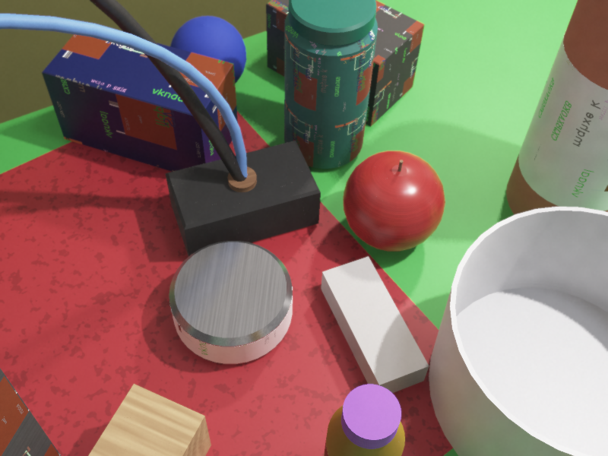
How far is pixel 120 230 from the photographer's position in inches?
22.94

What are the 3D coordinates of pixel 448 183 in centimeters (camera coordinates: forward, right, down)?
(61.9, 12.0, -3.7)

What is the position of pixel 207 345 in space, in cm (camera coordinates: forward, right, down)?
(49.6, -6.4, 7.8)

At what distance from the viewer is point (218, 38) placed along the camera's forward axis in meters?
0.624

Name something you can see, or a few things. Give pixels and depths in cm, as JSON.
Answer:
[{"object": "jar", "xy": [328, 77], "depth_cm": 53.7}, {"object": "block", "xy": [373, 326], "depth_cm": 51.2}, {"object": "can", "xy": [231, 302], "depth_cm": 50.7}, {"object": "box", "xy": [134, 102], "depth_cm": 56.5}]

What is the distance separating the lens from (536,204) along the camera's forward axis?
57.0 cm

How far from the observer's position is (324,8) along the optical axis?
20.46 inches

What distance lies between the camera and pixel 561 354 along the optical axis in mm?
524

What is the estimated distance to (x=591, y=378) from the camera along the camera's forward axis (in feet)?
1.686

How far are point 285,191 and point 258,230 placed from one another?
0.038 m

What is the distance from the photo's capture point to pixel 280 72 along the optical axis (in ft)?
2.258

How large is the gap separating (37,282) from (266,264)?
173 mm

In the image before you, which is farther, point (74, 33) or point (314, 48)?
point (314, 48)

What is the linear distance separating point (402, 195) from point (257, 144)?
0.165m

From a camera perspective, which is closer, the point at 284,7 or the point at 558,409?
the point at 558,409

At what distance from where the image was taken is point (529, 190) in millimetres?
570

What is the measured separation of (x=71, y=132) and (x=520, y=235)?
0.372m

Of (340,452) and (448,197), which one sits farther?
(448,197)
